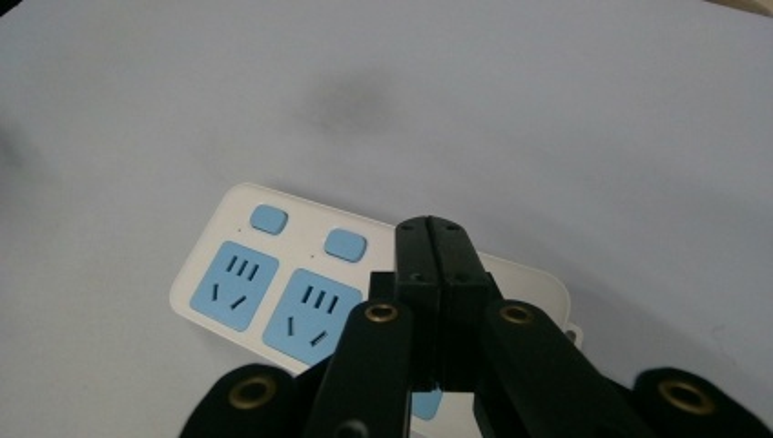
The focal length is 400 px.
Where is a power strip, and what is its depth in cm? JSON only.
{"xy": [268, 287], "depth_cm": 17.2}
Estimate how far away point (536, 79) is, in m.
0.217
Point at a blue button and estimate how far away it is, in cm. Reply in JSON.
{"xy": [345, 243], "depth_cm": 17.2}
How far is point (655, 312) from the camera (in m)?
0.158
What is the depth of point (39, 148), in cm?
30.3
